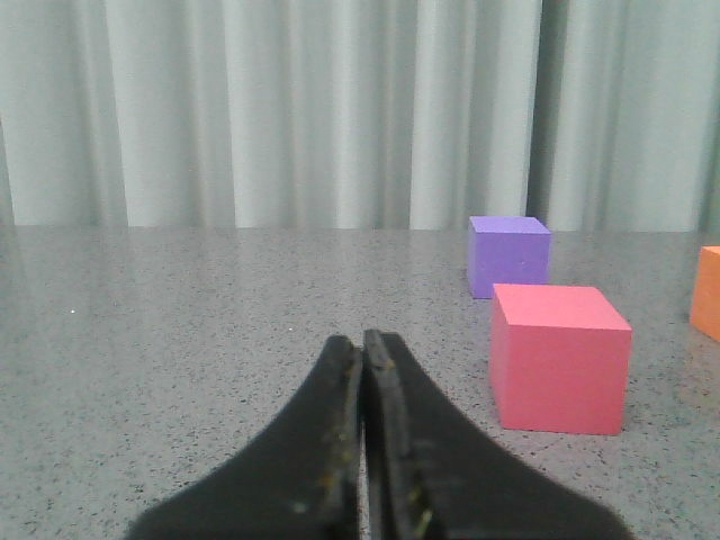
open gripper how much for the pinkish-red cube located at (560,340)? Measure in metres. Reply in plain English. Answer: To fit around the pinkish-red cube located at (560,340), the fingers should spread 0.073 m.
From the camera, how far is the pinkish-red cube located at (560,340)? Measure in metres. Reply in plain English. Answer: The distance from the camera to the pinkish-red cube located at (560,340) is 0.280 m.
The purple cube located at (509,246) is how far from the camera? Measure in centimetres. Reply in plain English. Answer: The estimated depth of the purple cube located at (509,246) from the camera is 46.7 cm.
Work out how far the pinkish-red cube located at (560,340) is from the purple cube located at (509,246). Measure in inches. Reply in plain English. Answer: The real-world distance between the pinkish-red cube located at (560,340) and the purple cube located at (509,246) is approximately 7.6 in.
